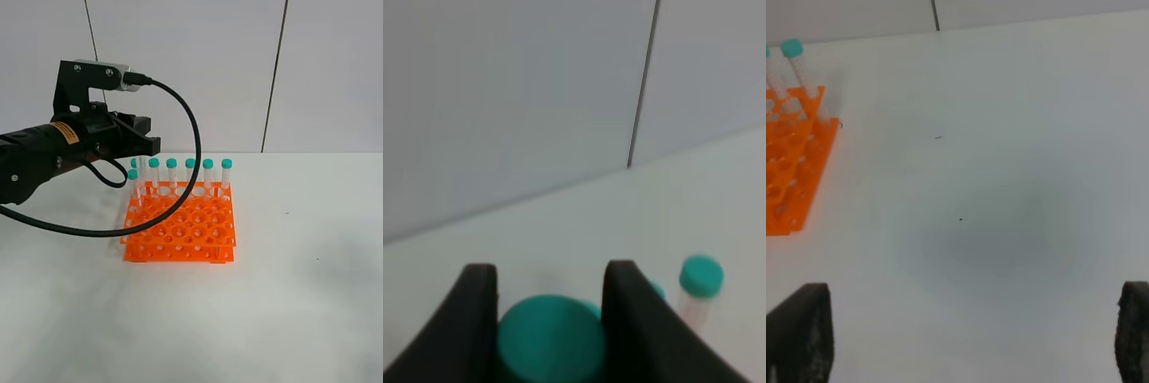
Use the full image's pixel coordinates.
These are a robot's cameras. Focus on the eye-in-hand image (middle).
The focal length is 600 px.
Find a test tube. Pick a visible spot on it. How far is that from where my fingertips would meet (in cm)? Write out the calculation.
Where the fingertips would meet: pixel (551, 305), depth ≈ 12.4 cm
Test tube: pixel (550, 354), depth ≈ 10.6 cm
Forward = object depth - fingertip depth = 10.6 - 12.4 = -1.8 cm
Right of the fingertips ≈ -0.1 cm
Down from the fingertips ≈ 0.4 cm
Distance = √(forward² + right² + down²) = √((-1.8)² + (-0.1)² + 0.4²) = 1.8 cm
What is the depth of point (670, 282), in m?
0.445
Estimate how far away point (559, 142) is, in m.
0.492
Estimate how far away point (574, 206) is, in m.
0.508
